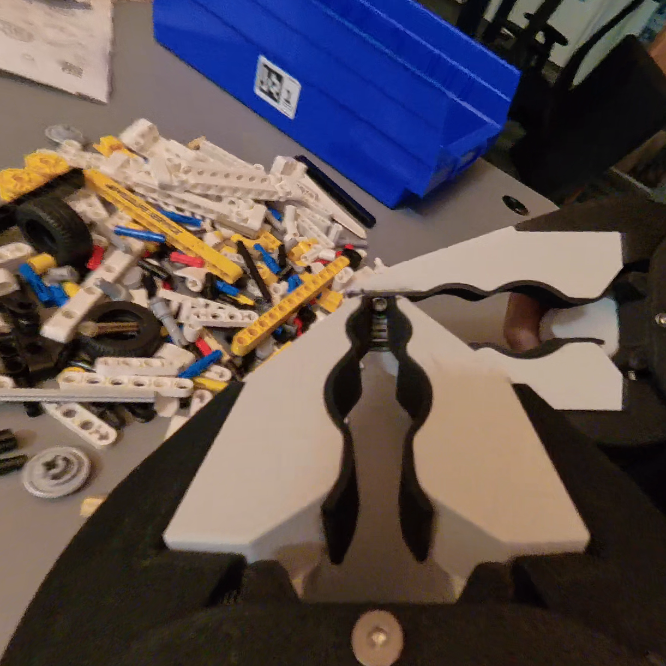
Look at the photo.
Is the point at <584, 264> further back in the scene than the point at <257, 198>?
no

Estimate how far the point at <13, 388> lies from the point at <454, 493> in the physical scene. (in centimetres) Digits only.
16.8

Which is at less depth: the point at <71, 270> or the point at <13, 388>?
point at <13, 388>

